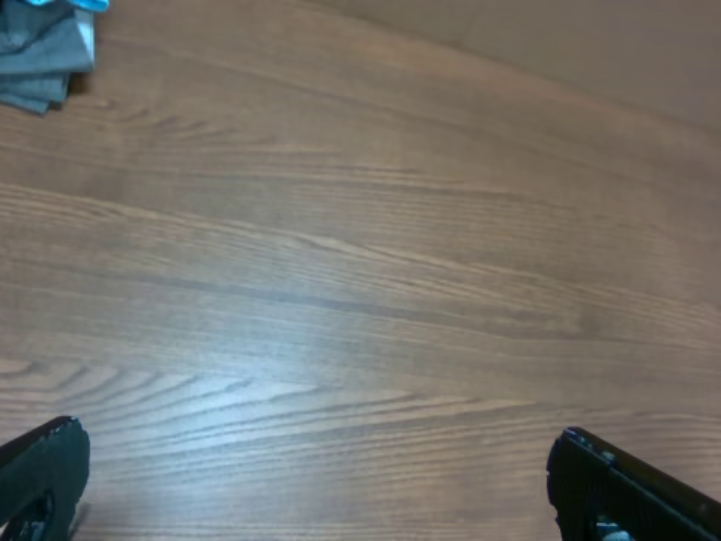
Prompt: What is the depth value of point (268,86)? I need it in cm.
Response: About 59.2 centimetres.

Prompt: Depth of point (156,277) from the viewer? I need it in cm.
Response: It's 45.0 centimetres away.

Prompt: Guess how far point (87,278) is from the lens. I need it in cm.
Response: Around 42.3 centimetres.

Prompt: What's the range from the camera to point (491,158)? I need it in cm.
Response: 70.2 centimetres.

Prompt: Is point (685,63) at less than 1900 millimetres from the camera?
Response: yes

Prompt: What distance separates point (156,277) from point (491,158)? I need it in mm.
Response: approx 482 millimetres

